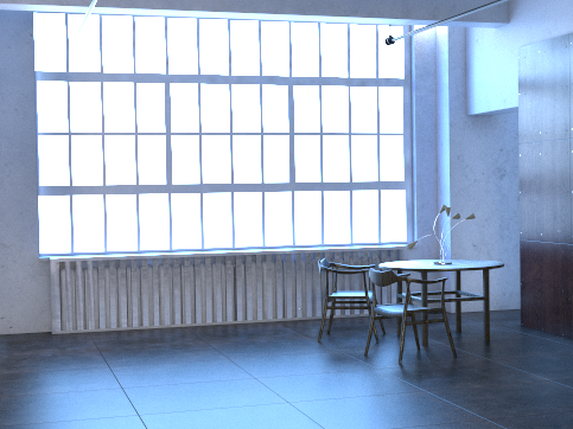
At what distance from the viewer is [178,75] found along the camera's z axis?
12741 mm

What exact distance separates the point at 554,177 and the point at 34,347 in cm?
571

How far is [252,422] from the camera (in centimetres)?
720

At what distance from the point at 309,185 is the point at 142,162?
2067 mm

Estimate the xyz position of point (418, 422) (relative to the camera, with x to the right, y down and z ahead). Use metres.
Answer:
(0.89, 1.41, 7.04)

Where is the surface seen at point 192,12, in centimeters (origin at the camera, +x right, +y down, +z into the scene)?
(-98, -212, 1114)

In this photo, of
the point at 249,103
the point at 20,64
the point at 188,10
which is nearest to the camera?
the point at 188,10

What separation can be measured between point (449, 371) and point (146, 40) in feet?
19.3

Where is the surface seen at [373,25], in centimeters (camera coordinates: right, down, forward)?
(111, -241, 1336)

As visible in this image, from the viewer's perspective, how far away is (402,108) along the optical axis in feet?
44.3

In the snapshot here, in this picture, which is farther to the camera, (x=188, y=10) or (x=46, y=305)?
(x=46, y=305)

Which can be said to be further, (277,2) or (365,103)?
(365,103)

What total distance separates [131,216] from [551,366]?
18.5 feet

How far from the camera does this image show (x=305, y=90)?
13149 mm

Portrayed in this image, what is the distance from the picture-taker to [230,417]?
24.2ft

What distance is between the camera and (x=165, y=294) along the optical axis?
40.7ft

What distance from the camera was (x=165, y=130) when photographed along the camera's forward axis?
12.7 meters

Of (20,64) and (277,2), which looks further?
(20,64)

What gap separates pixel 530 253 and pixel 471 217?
1.00m

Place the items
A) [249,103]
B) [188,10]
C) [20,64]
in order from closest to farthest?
[188,10], [20,64], [249,103]

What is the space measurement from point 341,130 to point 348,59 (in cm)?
90

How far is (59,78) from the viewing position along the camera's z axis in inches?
488

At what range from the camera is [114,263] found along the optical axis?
12.3 metres
